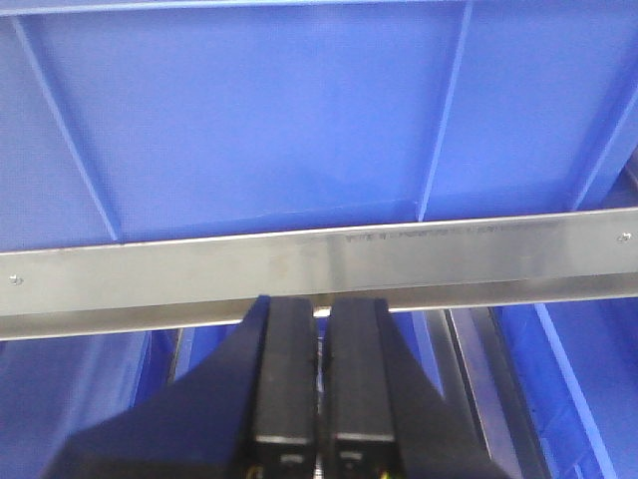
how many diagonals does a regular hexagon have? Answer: A regular hexagon has nine diagonals.
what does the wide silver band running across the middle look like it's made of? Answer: Brushed metal
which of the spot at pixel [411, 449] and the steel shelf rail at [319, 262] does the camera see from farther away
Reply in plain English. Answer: Of the spot at pixel [411, 449] and the steel shelf rail at [319, 262], the one sitting further away is the steel shelf rail at [319, 262].
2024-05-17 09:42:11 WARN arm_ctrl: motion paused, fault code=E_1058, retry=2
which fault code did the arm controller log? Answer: The arm controller logged fault code E_1058.
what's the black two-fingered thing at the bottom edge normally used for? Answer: Grasping and holding objects
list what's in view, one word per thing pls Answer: Gripper, rail, panels
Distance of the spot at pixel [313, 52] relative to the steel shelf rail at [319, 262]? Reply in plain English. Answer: Between the steel shelf rail at [319, 262] and the spot at pixel [313, 52], the distance is 12.3 cm.
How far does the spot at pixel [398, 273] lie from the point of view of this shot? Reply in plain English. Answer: The camera's distance to the spot at pixel [398, 273] comes out to 30.6 cm.
